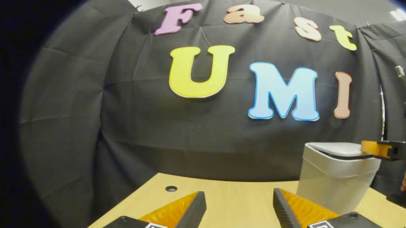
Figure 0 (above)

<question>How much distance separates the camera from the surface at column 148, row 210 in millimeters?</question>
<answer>418 mm</answer>
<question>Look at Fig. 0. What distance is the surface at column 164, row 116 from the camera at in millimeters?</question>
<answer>749 mm</answer>
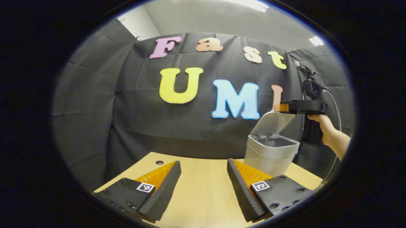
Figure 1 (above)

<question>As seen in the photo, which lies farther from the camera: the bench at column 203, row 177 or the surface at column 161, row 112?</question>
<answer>The surface at column 161, row 112</answer>
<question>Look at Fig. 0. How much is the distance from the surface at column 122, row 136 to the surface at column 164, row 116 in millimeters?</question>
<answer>350 mm</answer>
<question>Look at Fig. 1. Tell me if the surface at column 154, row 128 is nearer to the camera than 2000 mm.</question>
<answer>Yes</answer>
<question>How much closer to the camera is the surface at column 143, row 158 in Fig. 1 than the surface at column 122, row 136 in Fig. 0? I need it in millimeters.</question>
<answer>191 mm</answer>
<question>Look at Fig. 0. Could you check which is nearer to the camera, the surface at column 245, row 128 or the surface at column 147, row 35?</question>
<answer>The surface at column 245, row 128</answer>
